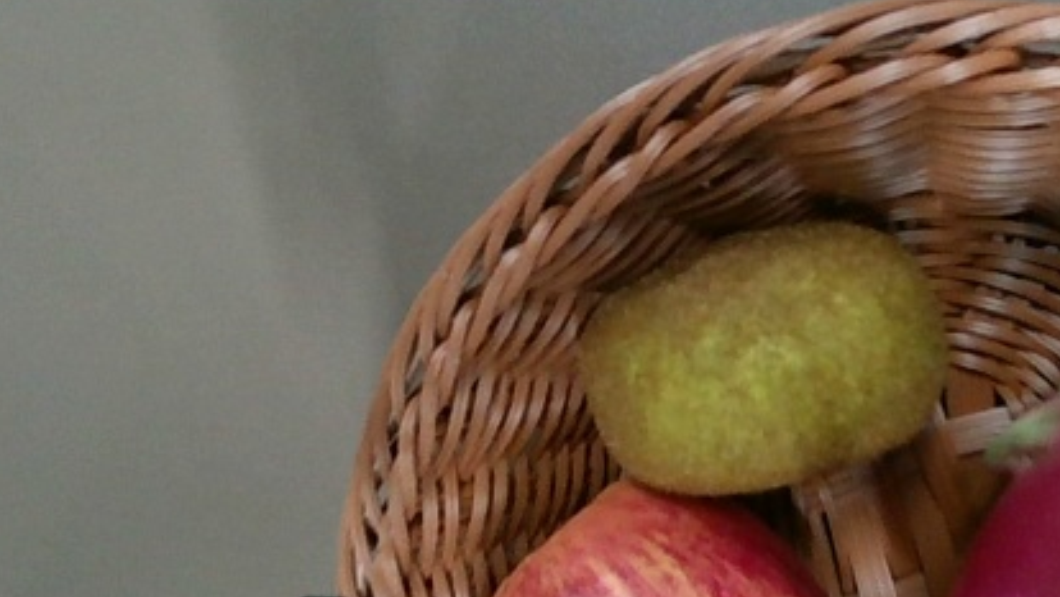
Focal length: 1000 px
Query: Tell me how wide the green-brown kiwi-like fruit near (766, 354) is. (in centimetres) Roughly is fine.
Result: 7 centimetres
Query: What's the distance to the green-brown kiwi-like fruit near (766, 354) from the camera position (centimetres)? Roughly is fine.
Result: 17 centimetres
